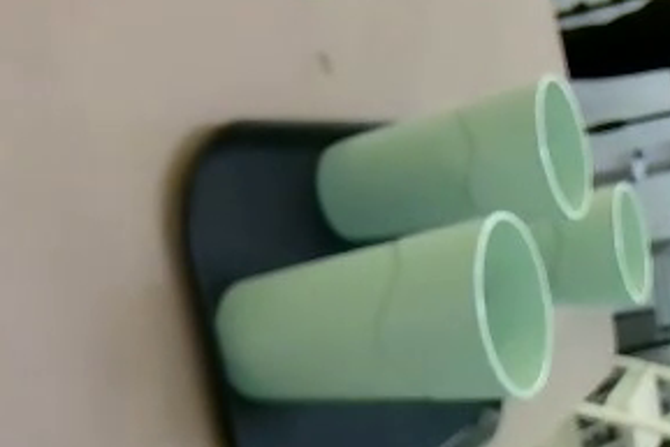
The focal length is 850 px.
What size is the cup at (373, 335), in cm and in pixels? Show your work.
Physical span ≈ 17.0 cm
Opposite edges: (226, 368), (548, 297)
Span in the image = √((548 - 226)² + (368 - 297)²) = 330 px
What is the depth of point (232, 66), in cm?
47.8
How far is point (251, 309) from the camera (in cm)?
42.1
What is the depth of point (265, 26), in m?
0.51
